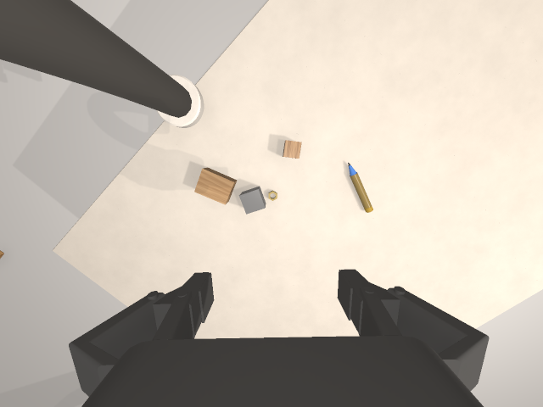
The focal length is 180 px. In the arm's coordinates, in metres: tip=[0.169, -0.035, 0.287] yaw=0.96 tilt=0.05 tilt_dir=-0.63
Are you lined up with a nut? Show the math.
Nut: at (275, 193)
Spot straight below the gripper: (273, 193)
Error right in the picture ≈ 0.004 m
Error up in the picture ≈ 0.001 m
Picture right, in the arm's axes = (cos(yaw), sin(yaw)) = (cos(0.96), sin(0.96)) = (0.574, 0.819)
Picture up, in the arm's axes = (-sin(yaw), cos(yaw)) = (-0.819, 0.574)
Move = error right × picture right + error up × picture up = 0.004 × (0.574, 0.819) + 0.001 × (-0.819, 0.574) = (0.001, 0.004) m
New position = tip + move = (0.169, -0.035) + (0.001, 0.004) = (0.170, -0.031) m
Distance to move = √(0.001² + 0.004²) = 0.004 m
Lined up (within 0.02 m)? 0.004 < 0.02, so yes
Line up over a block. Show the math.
Block: at (253, 200)
Spot straight below the gripper: (273, 193)
Error right in the picture ≈ -0.041 m
Error up in the picture ≈ -0.006 m
Picture right, in the arm's axes = (cos(yaw), sin(yaw)) = (cos(0.96), sin(0.96)) = (0.574, 0.819)
Picture up, in the arm's axes = (-sin(yaw), cos(yaw)) = (-0.819, 0.574)
Move = error right × picture right + error up × picture up = -0.041 × (0.574, 0.819) + (-0.006) × (-0.819, 0.574) = (-0.019, -0.037) m
New position = tip + move = (0.169, -0.035) + (-0.019, -0.037) = (0.150, -0.072) m
Distance to move = √((-0.019)² + (-0.037)²) = 0.042 m
Already lined up (within 0.02 m)? 0.042 ≥ 0.02, so no
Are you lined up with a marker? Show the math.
Marker: at (360, 189)
Spot straight below the gripper: (273, 193)
Error right in the picture ≈ 0.185 m
Error up in the picture ≈ 0.008 m
Picture right, in the arm's axes = (cos(yaw), sin(yaw)) = (cos(0.96), sin(0.96)) = (0.574, 0.819)
Picture up, in the arm's axes = (-sin(yaw), cos(yaw)) = (-0.819, 0.574)
Move = error right × picture right + error up × picture up = 0.185 × (0.574, 0.819) + 0.008 × (-0.819, 0.574) = (0.100, 0.156) m
New position = tip + move = (0.169, -0.035) + (0.100, 0.156) = (0.269, 0.121) m
Distance to move = √(0.100² + 0.156²) = 0.185 m
Lined up (within 0.02 m)? 0.185 ≥ 0.02, so no
